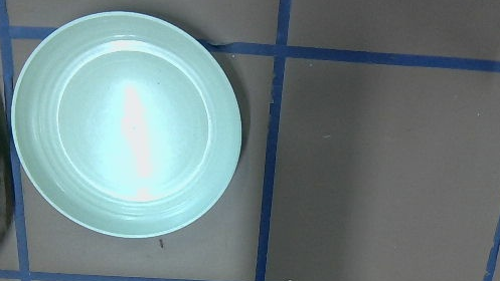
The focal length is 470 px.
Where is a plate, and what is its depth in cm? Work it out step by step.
Position in the image: (125, 122)
Edges: (21, 72), (231, 176)
Size in the image = sqrt((231 - 21)^2 + (176 - 72)^2) = 234 px
True size ≈ 19.4 cm
Depth = focal length * true size / size in the image = 470 * 19.4 / 234 = 39.0 cm
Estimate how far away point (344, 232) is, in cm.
47.1
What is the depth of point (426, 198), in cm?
46.1
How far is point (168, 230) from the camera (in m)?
0.43
